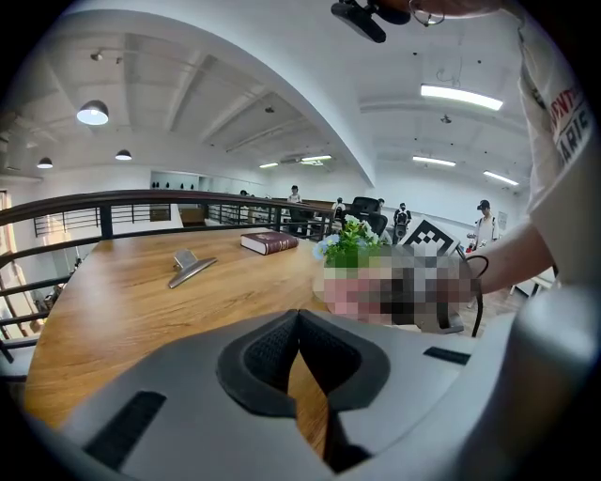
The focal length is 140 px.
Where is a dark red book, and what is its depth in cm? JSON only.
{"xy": [269, 242], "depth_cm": 52.1}
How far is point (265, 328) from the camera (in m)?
0.07
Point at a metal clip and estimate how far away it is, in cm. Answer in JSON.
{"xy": [188, 266], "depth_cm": 30.2}
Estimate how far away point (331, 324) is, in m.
0.08
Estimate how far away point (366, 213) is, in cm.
140.1
